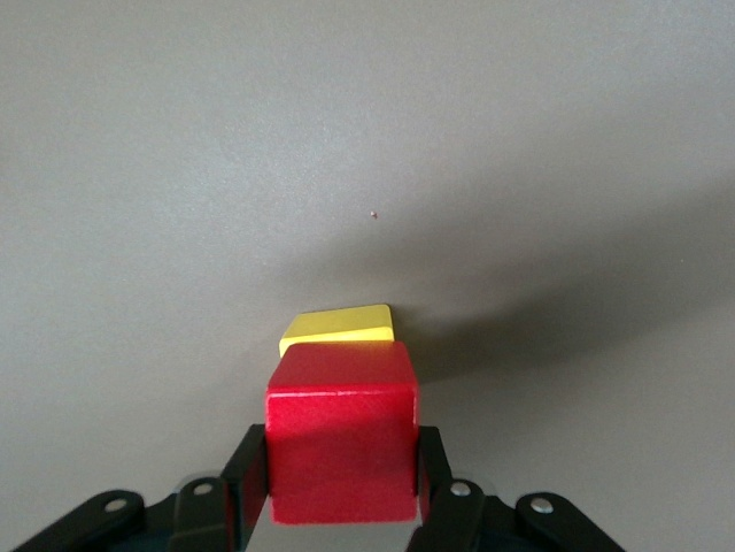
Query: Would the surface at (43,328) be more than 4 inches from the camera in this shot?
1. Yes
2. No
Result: 1
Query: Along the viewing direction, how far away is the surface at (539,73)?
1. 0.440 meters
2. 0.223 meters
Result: 2
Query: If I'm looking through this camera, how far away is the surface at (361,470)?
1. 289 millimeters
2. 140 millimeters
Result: 2
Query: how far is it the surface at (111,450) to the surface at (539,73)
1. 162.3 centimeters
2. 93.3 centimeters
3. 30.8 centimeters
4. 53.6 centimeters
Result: 3
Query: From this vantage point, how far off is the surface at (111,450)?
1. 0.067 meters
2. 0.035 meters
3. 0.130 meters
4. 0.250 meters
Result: 4
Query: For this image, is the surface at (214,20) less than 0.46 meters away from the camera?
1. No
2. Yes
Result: 2
